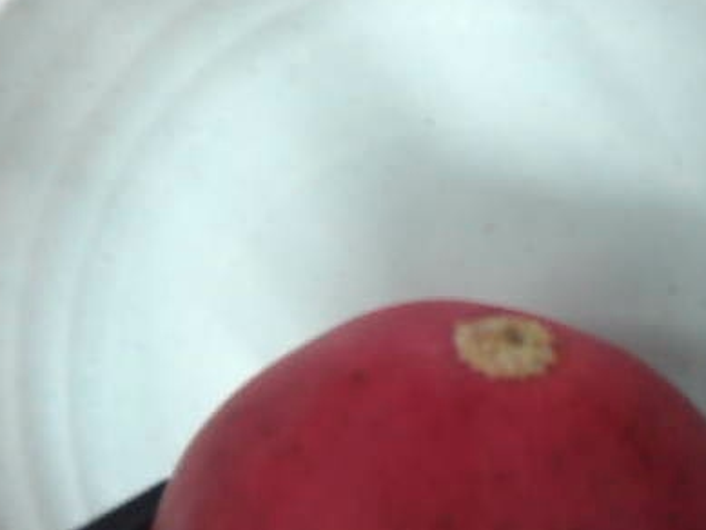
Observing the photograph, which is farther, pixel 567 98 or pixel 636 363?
pixel 567 98

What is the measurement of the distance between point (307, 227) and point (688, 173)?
62mm

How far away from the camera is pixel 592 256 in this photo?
0.122m

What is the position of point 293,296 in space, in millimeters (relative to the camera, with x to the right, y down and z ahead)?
(-10, 5, 143)

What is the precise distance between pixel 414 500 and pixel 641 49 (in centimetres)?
7.6

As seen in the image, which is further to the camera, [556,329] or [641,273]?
[641,273]

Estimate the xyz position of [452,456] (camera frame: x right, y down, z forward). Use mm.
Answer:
(9, 18, 74)

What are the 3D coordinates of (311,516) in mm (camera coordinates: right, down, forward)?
(-4, 22, 73)

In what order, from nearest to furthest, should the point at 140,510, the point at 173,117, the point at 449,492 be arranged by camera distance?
the point at 449,492, the point at 140,510, the point at 173,117

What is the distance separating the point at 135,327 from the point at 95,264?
13mm

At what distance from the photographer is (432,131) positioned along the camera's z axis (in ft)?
0.422

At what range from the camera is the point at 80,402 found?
154 mm

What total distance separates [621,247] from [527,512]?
6.1cm

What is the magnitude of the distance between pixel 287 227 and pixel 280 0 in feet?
0.118

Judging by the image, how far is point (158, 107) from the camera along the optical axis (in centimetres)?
13.3

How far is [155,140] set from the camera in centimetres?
13.6

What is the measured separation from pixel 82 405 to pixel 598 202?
9.8 cm

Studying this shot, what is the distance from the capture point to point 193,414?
0.495ft

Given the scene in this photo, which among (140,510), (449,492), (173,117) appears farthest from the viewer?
(173,117)

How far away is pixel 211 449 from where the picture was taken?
8.7cm

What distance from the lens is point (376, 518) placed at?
7.1 cm

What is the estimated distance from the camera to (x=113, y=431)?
0.506ft
